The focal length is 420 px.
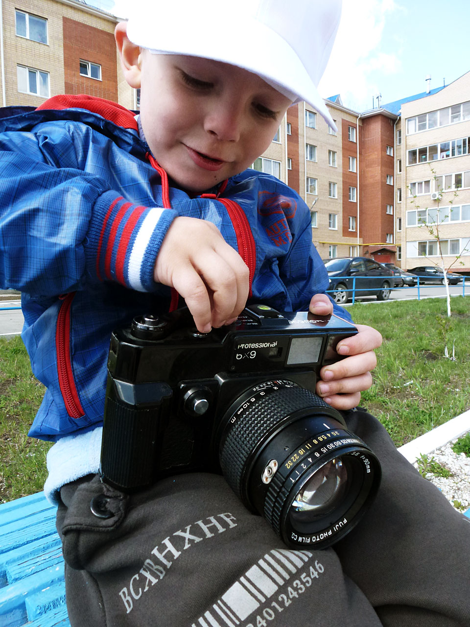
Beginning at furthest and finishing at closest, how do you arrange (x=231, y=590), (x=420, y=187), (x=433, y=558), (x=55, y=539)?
(x=420, y=187) > (x=55, y=539) > (x=433, y=558) > (x=231, y=590)

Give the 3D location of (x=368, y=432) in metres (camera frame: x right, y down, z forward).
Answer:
(0.32, 0.28, 1.01)

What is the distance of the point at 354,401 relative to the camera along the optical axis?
0.99 metres

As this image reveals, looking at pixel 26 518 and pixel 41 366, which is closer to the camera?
pixel 41 366

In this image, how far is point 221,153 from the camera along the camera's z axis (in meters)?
0.89

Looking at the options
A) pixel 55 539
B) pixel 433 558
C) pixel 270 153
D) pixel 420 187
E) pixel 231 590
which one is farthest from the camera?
pixel 420 187

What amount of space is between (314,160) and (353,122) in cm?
481

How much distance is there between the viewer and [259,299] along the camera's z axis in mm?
1110

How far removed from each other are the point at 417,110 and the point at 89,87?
1777cm

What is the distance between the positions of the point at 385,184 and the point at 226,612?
2578cm

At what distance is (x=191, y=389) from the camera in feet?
2.38

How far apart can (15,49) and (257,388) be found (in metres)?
15.8

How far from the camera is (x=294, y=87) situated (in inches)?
29.7

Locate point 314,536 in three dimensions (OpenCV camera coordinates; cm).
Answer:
(13, 38, 71)

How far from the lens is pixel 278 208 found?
1158 mm

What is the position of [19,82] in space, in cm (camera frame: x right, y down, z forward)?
(-653, -702, 1281)

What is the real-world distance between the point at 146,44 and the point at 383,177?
25.3m

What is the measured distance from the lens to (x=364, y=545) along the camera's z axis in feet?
2.70

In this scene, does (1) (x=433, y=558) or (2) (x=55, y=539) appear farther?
(2) (x=55, y=539)

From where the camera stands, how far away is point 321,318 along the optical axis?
38.7 inches

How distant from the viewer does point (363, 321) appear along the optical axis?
557 centimetres

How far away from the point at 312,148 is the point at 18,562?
21.4 meters

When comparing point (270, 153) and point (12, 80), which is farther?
point (270, 153)
